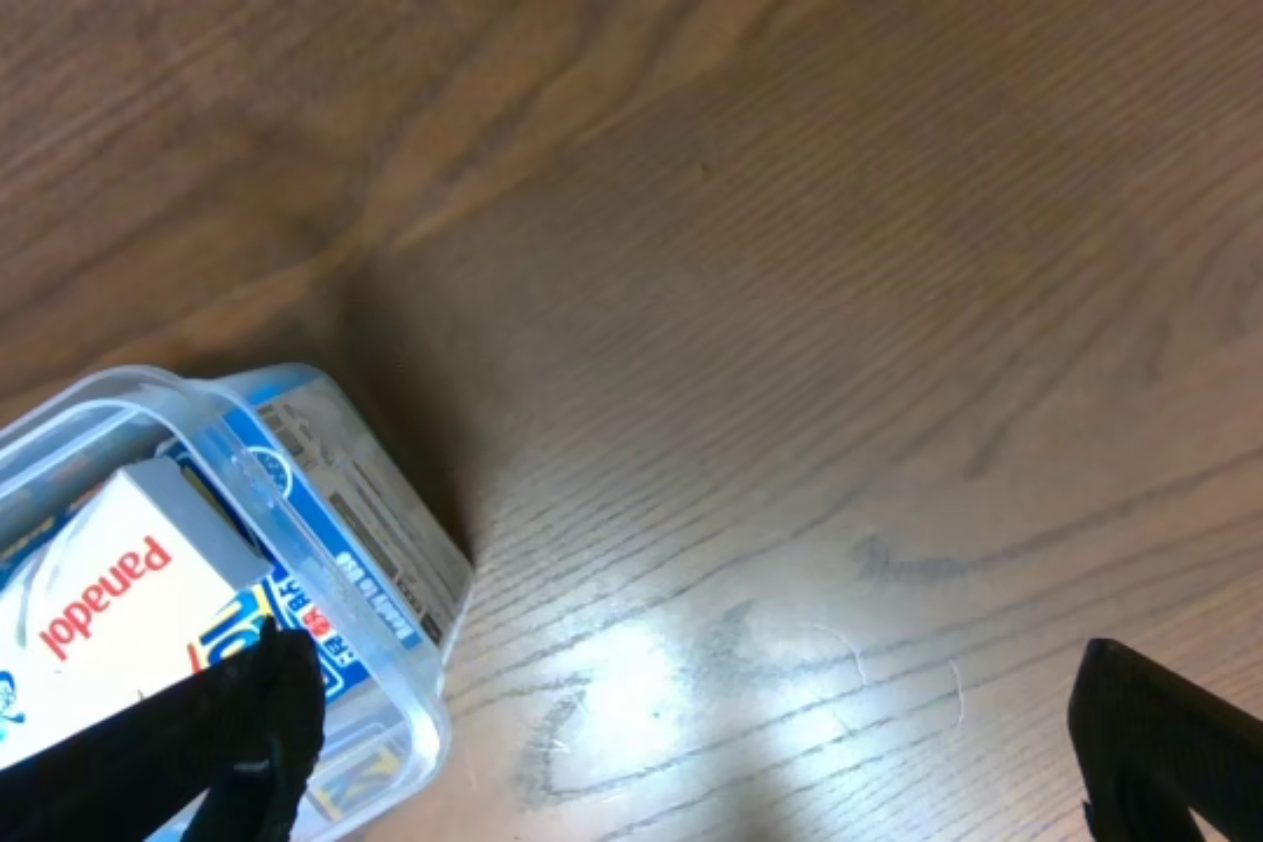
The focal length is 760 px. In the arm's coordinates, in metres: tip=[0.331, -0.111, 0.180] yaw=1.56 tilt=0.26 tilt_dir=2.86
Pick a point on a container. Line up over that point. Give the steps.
Container: pixel (272, 443)
Spot straight below the gripper: (661, 418)
Gap right in the picture ~ -0.107 m
Gap up in the picture ~ 0.008 m, after correcting for the viewing angle (in raw pixels, the point is below the landing spot)
Picture right, in the arm's axes = (cos(yaw), sin(yaw)) = (cos(1.56), sin(1.56)) = (0.011, 1.000)
Picture up, in the arm's axes = (-sin(yaw), cos(yaw)) = (-1.000, 0.011)
Move = gap right * picture right + gap up * picture up = -0.107 * (0.011, 1.000) + 0.008 * (-1.000, 0.011) = (-0.009, -0.107) m
Target = tip + move = (0.331, -0.111) + (-0.009, -0.107) = (0.322, -0.218) m
Distance to move = sqrt((-0.009)**2 + (-0.107)**2) = 0.107 m
Lined up to begin with (within 0.02 m)? 0.107 >= 0.02, so no
